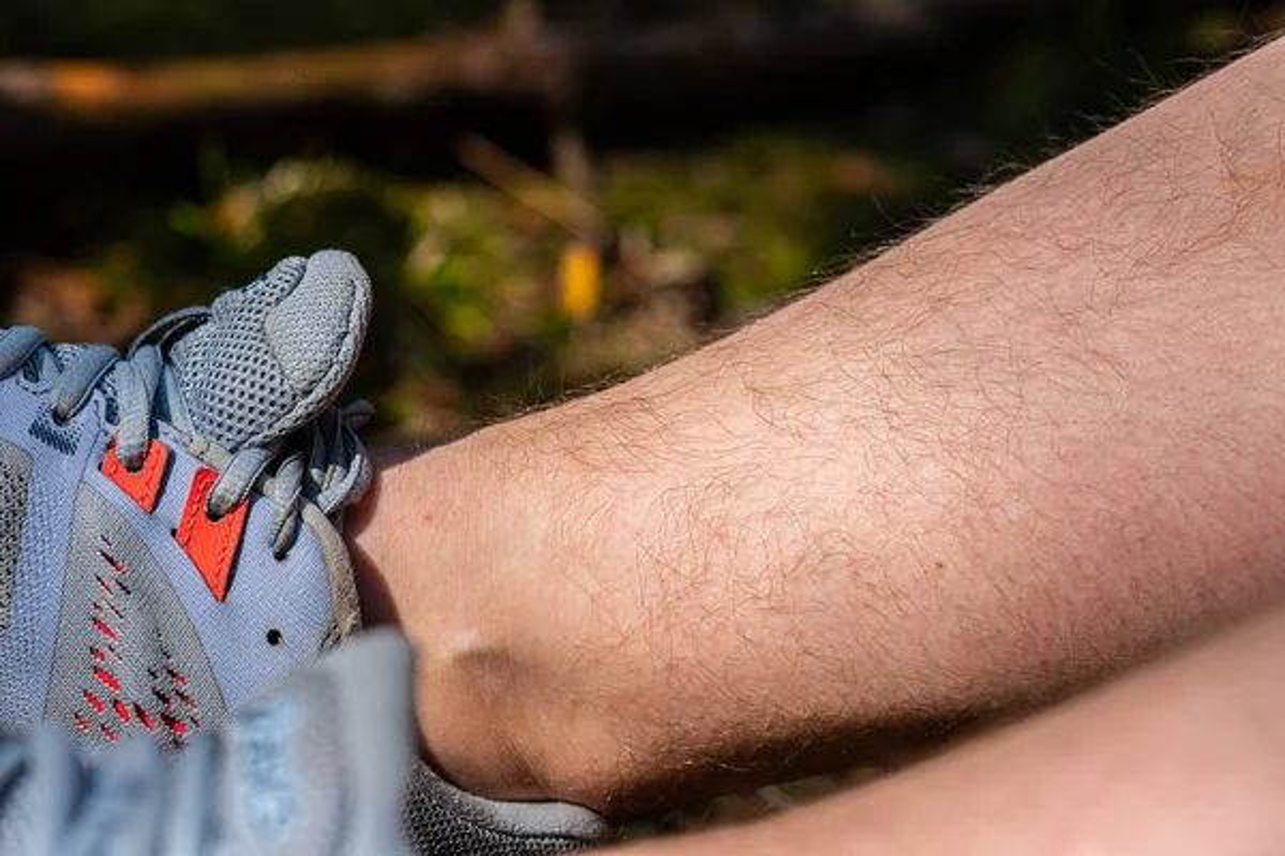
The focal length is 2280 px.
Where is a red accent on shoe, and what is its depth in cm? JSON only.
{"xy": [210, 533], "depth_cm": 54.6}
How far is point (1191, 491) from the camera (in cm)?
50.0
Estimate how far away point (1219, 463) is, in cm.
49.9
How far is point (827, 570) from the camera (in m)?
0.515
